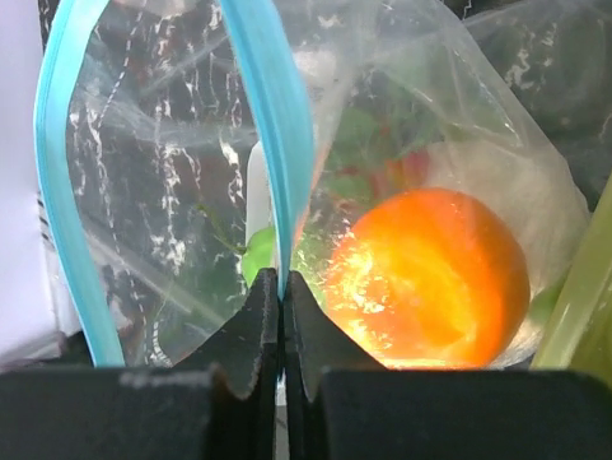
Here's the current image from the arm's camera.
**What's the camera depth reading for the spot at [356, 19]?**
29.1 cm

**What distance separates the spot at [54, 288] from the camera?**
79.7 cm

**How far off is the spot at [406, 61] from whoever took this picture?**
28.0 cm

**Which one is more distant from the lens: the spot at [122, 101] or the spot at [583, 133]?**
the spot at [122, 101]

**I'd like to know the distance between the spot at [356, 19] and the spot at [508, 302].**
18.5 cm

